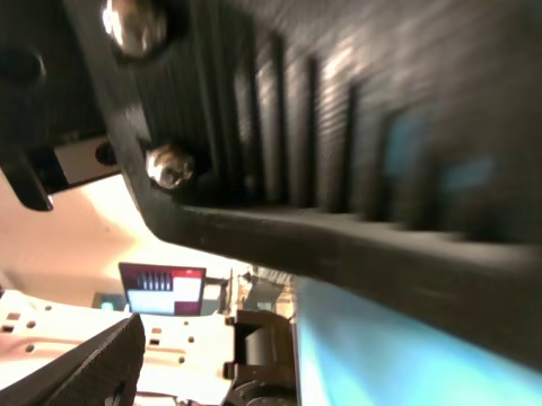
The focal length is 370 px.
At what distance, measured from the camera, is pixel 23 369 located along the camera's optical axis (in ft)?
0.914

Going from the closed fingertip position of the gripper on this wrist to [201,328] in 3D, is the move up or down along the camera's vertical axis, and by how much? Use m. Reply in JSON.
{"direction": "down", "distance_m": 0.079}

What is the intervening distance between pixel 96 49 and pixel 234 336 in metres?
0.320

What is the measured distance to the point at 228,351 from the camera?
1.070 feet

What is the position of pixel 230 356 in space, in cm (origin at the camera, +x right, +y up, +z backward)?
(-3.4, -13.5, -32.3)

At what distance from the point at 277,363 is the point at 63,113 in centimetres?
31.1

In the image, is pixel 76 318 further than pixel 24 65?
Yes

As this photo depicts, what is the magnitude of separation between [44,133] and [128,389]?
0.198 ft

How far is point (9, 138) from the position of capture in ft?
0.226

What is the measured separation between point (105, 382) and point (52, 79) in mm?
61

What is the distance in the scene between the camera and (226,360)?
32.0 cm

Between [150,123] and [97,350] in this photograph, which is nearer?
[150,123]

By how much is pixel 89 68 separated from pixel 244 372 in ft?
0.990

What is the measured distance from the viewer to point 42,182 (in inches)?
3.00

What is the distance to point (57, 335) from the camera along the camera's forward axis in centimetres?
29.2

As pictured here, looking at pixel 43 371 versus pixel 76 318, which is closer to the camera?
pixel 43 371

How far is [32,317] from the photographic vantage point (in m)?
0.295

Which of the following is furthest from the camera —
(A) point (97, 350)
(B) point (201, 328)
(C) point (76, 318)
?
(B) point (201, 328)

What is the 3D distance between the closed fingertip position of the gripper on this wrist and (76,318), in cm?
27.5

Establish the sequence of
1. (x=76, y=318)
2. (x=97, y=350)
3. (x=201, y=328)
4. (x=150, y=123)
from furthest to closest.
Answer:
(x=201, y=328) → (x=76, y=318) → (x=97, y=350) → (x=150, y=123)

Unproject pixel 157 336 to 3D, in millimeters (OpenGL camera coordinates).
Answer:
(-96, -114, -319)

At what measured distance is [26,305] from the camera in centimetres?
30.2

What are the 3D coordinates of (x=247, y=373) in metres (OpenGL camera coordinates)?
(-0.019, -0.145, -0.311)

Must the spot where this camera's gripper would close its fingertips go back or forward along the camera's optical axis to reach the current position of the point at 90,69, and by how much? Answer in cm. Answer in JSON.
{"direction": "back", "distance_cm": 3.7}

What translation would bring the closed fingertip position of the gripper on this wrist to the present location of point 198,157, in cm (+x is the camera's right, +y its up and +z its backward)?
(-1.7, 4.1, 3.9)

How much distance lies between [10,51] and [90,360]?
0.184 ft

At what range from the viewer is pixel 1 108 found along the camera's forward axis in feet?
0.215
